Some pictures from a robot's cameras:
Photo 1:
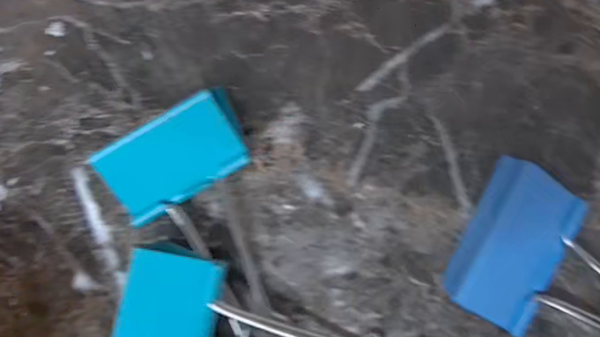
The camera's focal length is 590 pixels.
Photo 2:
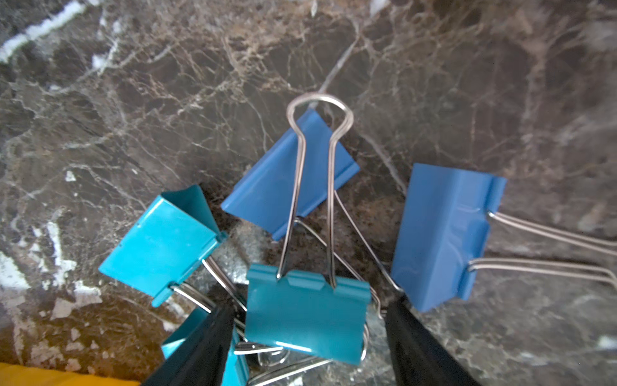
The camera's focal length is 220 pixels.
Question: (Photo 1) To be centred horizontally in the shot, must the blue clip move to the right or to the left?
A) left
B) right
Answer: B

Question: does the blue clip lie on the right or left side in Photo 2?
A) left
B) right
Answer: B

